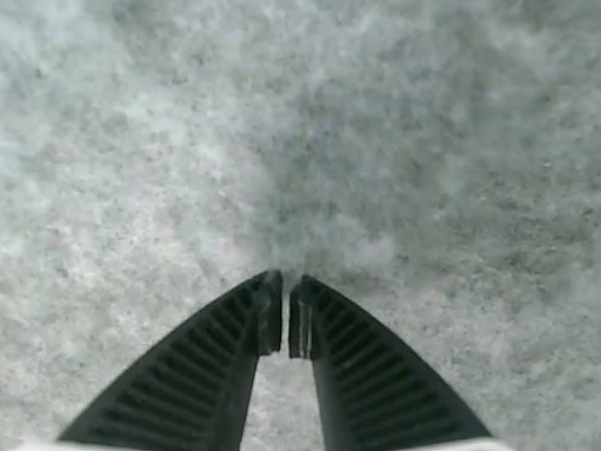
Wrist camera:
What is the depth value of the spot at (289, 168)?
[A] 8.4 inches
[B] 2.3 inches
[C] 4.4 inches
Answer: C
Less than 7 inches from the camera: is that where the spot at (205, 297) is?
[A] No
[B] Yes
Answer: B
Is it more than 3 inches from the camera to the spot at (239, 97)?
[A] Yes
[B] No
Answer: A
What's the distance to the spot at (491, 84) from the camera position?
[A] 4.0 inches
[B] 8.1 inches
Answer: A
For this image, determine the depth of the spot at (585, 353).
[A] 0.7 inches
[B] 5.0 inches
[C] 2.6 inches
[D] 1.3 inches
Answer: B
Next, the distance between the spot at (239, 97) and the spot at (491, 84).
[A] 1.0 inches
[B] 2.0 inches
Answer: B
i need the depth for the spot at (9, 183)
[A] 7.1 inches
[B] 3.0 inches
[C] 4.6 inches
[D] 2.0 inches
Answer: C
